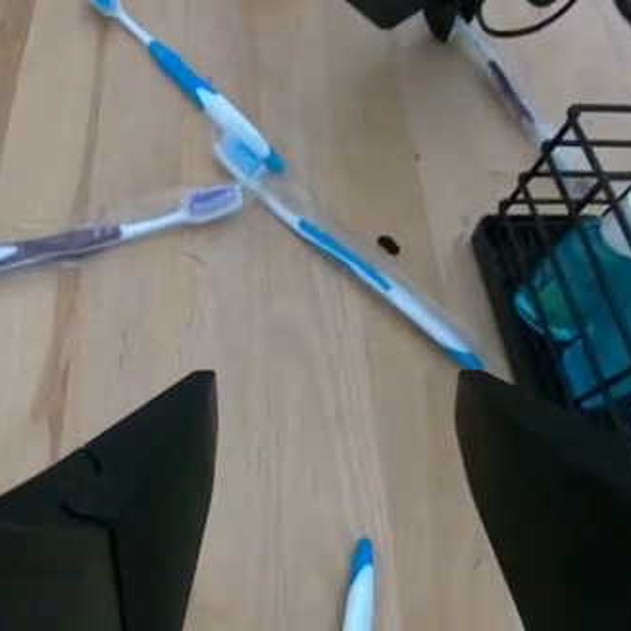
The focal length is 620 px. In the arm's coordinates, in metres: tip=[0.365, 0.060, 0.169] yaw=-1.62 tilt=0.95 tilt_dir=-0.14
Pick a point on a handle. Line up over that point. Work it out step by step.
Handle: at (499, 77)
Going straight down, the gripper lands at: (250, 563)
Offset right in the image: about 0.160 m
Offset up in the image: about 0.305 m
Image right, in the arm's axes = (cos(yaw), sin(yaw)) = (cos(-1.62), sin(-1.62)) = (-0.049, -0.999)
Image up, in the arm's axes = (-sin(yaw), cos(yaw)) = (0.999, -0.049)
Move = offset right * image right + offset up * image up = 0.160 * (-0.049, -0.999) + 0.305 * (0.999, -0.049) = (0.297, -0.175) m
Target = tip + move = (0.365, 0.060) + (0.297, -0.175) = (0.662, -0.115) m
Length of the move = sqrt(0.297^2 + (-0.175)^2) = 0.345 m
Lined up to begin with (within 0.02 m)? 0.345 >= 0.02, so no
